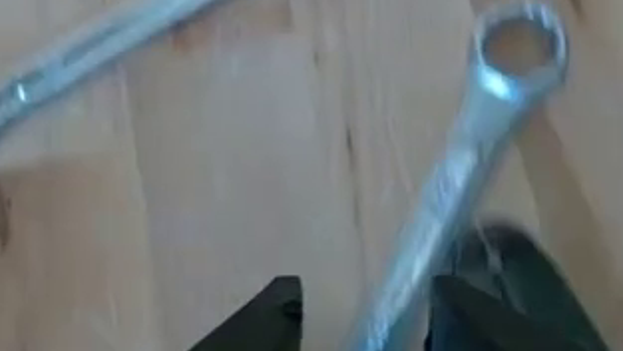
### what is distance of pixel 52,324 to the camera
14.3cm

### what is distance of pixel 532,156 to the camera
14.9cm

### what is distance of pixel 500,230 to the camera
14.3cm

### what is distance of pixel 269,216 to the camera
14.8cm

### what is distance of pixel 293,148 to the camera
15.3cm

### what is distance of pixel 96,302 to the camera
14.4cm

